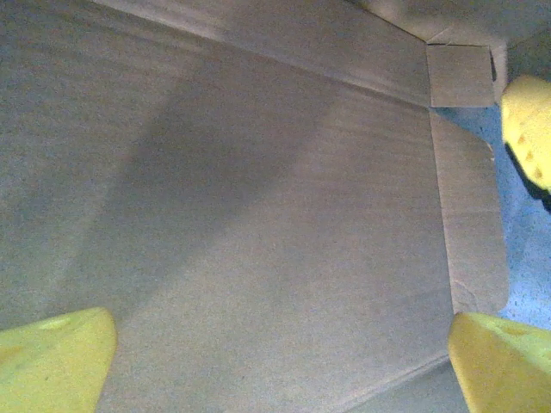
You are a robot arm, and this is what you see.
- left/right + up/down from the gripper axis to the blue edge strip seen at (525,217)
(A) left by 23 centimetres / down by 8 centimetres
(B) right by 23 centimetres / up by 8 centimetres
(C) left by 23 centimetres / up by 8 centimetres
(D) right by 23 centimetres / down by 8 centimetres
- (D) right by 23 centimetres / down by 8 centimetres
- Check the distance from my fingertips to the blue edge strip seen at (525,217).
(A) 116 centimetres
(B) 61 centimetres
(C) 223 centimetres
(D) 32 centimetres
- (D) 32 centimetres
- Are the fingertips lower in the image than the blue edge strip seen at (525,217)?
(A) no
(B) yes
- (B) yes
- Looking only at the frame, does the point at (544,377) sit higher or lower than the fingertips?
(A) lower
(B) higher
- (A) lower
